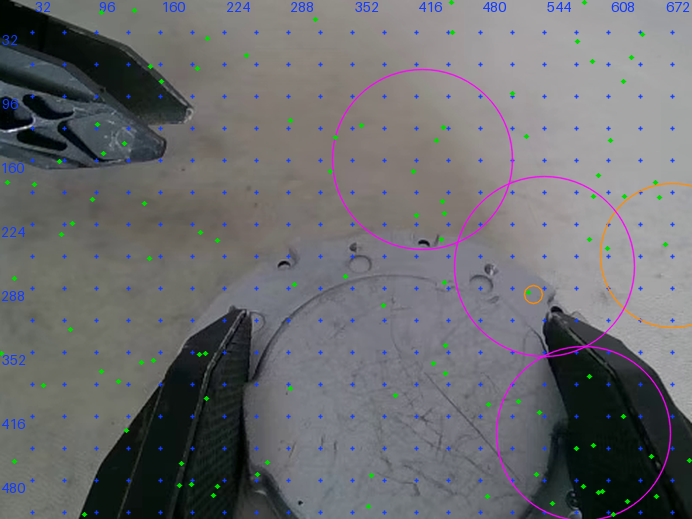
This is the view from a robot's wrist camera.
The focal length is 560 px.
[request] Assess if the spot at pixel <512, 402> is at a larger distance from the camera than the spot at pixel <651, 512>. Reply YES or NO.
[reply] YES.
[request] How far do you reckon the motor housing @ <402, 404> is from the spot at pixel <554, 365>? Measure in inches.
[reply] Approximately 1 in.
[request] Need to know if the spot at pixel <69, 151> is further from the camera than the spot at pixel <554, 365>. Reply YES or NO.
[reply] YES.
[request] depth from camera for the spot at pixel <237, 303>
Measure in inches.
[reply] Approximately 4 in.
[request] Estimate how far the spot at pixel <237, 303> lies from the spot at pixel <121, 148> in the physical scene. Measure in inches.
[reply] Approximately 2 in.
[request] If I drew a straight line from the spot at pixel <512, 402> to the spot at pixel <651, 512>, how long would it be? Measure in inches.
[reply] Approximately 1 in.
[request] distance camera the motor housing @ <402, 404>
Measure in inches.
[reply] Approximately 4 in.
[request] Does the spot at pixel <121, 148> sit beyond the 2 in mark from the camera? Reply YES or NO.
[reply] YES.
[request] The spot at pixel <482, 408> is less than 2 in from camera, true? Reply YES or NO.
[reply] NO.
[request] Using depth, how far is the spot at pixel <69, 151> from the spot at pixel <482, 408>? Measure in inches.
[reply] Approximately 4 in.
